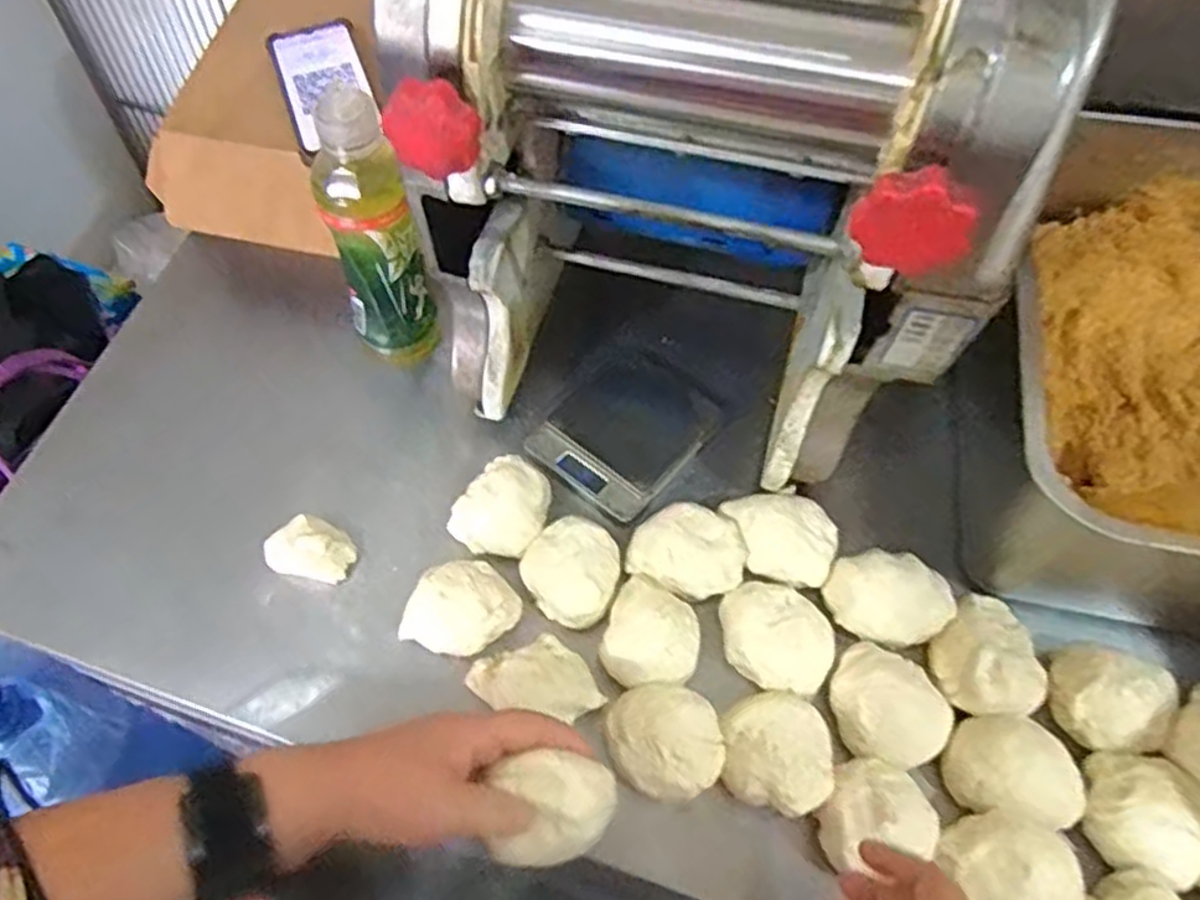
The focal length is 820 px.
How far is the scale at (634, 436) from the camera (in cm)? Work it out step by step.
Edges: (677, 366), (574, 495)
Real span: about 12.8 cm
Span in pixels = sqrt((677 - 574)^2 + (495 - 366)^2) = 165 px
Depth = focal length * real span / span in pixels = 820 * 12.8 / 165 = 63.6 cm
